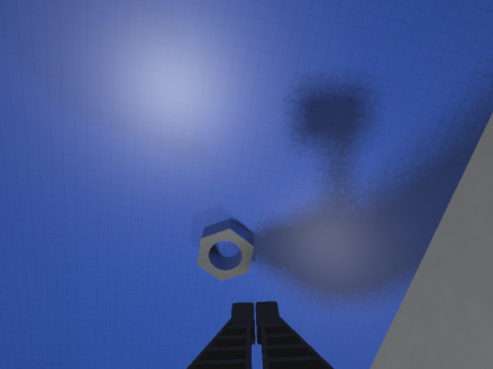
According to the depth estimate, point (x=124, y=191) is 22 centimeters from the camera.
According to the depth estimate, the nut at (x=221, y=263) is 22 centimeters from the camera.
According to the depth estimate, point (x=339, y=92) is 20 centimeters from the camera.
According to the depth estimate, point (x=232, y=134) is 21 centimeters from the camera.
